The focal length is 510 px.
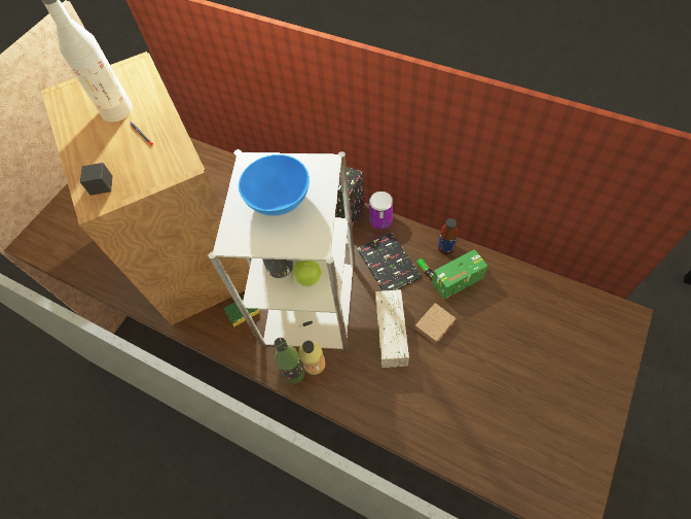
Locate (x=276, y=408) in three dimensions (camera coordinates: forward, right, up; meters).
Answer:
(2.164, -0.295, -0.634)

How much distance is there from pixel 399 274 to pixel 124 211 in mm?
800

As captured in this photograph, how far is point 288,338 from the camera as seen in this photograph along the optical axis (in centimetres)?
147.4

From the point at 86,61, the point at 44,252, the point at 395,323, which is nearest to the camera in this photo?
the point at 86,61

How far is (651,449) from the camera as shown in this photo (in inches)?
78.37

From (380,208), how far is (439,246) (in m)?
0.217

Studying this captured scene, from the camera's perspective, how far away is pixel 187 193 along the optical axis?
113.6 cm

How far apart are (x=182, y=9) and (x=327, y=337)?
3.908 ft

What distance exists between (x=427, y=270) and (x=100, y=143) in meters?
0.943

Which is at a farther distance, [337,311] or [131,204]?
[337,311]

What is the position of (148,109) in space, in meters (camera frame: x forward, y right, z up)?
(1.223, -0.474, 0.359)

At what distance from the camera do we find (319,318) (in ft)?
4.917

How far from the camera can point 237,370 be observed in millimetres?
1443

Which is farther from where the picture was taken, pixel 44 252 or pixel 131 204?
pixel 44 252

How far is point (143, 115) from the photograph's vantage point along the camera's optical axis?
1213 mm

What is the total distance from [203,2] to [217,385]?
4.939ft

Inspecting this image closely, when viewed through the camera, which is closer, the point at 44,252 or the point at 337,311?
the point at 337,311

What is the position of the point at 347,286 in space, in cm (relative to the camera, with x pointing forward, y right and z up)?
(154.6, 0.5, -8.4)

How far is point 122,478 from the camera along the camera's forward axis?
6.762 ft

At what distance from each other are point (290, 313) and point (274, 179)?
0.524m

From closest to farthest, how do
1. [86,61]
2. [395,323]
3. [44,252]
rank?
[86,61], [395,323], [44,252]

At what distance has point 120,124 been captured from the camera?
1.204 m

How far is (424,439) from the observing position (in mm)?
1317
